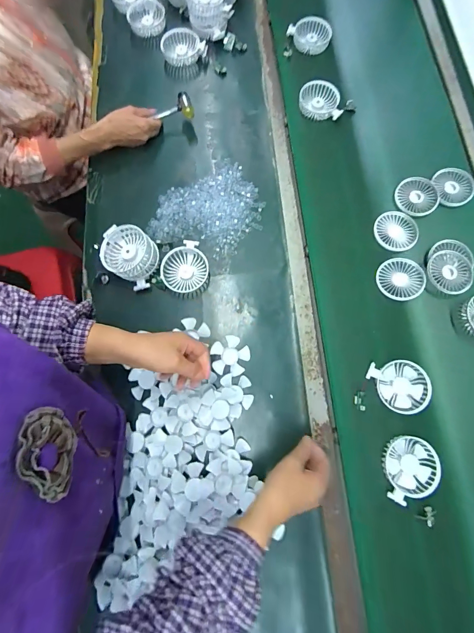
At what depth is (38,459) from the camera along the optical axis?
284mm

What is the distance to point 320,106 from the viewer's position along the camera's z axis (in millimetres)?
699

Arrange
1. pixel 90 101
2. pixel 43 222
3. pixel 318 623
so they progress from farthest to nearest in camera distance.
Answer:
pixel 43 222 > pixel 90 101 > pixel 318 623

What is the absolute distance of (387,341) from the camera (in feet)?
1.99

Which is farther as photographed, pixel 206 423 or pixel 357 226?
pixel 357 226

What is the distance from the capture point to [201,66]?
2.482 feet

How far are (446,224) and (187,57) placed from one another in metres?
0.71

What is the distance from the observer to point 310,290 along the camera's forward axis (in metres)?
0.64

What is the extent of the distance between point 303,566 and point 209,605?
0.952ft

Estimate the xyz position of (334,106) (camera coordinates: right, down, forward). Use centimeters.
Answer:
(22.7, -49.3, 68.9)

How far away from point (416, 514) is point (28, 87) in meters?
1.03

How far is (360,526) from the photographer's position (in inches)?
22.87

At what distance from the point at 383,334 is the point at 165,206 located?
1.656 ft

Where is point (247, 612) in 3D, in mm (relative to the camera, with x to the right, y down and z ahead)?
(12, 302, 376)

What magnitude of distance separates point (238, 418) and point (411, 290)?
410 millimetres

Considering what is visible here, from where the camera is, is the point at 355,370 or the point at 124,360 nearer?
the point at 124,360

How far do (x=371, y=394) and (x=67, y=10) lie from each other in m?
1.94

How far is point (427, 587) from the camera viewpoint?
0.56 meters

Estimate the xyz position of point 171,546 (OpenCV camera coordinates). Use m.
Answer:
(-0.099, 0.347, 0.549)

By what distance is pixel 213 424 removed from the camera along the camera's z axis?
1.912 ft

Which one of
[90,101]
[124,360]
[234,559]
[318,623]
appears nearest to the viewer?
[234,559]

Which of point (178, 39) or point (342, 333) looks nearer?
point (342, 333)

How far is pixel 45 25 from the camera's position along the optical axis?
588 millimetres
